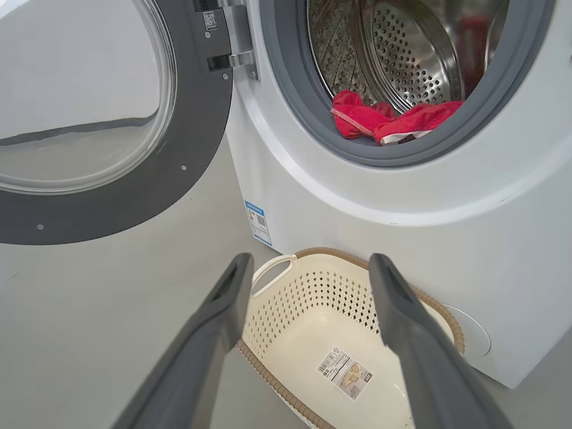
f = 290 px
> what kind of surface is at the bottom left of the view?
Plain light grey floor
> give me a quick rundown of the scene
A white front-loading washing machine has its round door swung open to the left, with red fabric lying at the front of the metal drum. An off-white perforated basket with a brown rim sits in front of it, with nothing in it but a printed label. Dark gripper fingers reach in from the bottom of the frame.
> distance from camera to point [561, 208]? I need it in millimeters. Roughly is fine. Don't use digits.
two hundred fifty millimetres
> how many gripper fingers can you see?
There are two gripper fingers in view.
